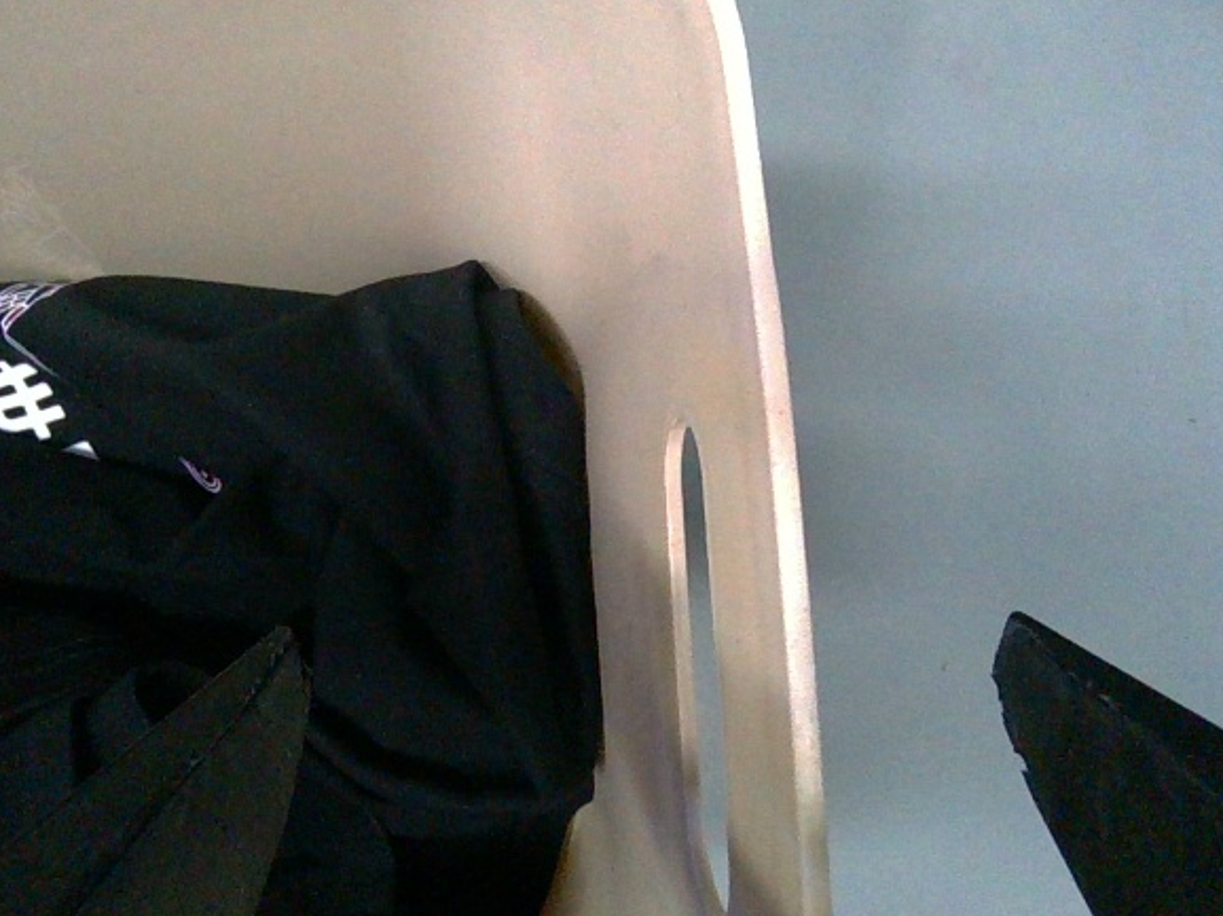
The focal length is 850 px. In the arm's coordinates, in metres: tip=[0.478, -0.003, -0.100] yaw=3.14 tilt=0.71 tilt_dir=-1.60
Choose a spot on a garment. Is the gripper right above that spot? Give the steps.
Garment: pixel (235, 460)
Where the gripper would land: (571, 627)
Gap right in the image ≈ -0.106 m
Gap up in the image ≈ 0.050 m
Image right, in the arm's axes = (cos(yaw), sin(yaw)) = (cos(3.14), sin(3.14)) = (-1.000, 0.002)
Image up, in the arm's axes = (-sin(yaw), cos(yaw)) = (-0.002, -1.000)
Move = gap right × image right + gap up × image up = -0.106 × (-1.000, 0.002) + 0.050 × (-0.002, -1.000) = (0.106, -0.050) m
Target = tip + move = (0.478, -0.003) + (0.106, -0.050) = (0.584, -0.053) m
Length of the move = √(0.106² + (-0.050)²) = 0.117 m
Lined up (within 0.02 m)? 0.117 ≥ 0.02, so no
